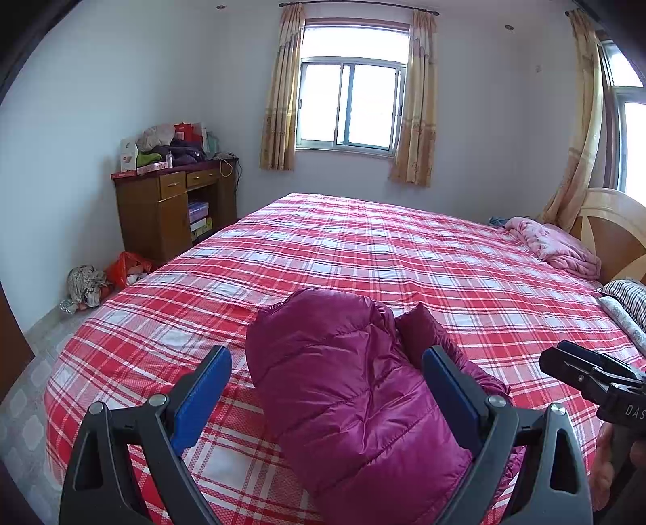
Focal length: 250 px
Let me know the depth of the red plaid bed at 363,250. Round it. 0.6 m
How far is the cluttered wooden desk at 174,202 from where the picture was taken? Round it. 1.5 m
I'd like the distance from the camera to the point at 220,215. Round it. 2.2 m
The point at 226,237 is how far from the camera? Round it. 0.6 m
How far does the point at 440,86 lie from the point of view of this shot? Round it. 1.6 m
